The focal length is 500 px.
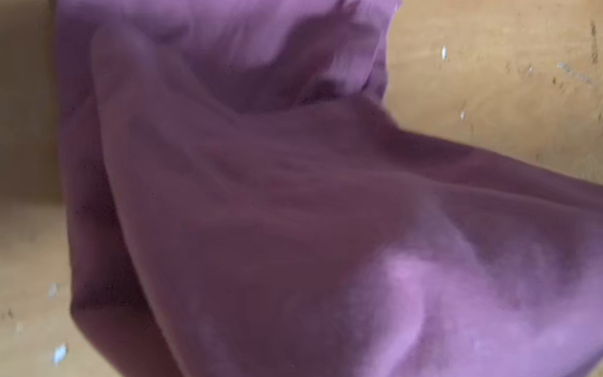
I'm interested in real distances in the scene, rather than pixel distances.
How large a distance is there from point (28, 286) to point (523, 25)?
17.11 inches

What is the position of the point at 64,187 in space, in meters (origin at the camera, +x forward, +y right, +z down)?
(0.209, -0.100, 0.000)

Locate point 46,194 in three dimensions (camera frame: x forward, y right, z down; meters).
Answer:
(0.214, -0.110, 0.002)

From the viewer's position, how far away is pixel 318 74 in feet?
0.953

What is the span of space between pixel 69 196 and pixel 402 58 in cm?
24.3

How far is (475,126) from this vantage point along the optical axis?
39.3 centimetres

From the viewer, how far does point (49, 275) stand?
0.688 ft

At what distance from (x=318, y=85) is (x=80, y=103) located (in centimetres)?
13.0

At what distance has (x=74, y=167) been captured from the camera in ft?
0.687

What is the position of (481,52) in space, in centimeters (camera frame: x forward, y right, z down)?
(41.5, 14.6, -10.4)

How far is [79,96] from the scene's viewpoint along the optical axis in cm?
22.2

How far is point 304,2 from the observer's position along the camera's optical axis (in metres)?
0.301

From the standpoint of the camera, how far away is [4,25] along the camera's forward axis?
21.3cm

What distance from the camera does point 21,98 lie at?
0.700ft

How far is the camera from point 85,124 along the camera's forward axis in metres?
0.215
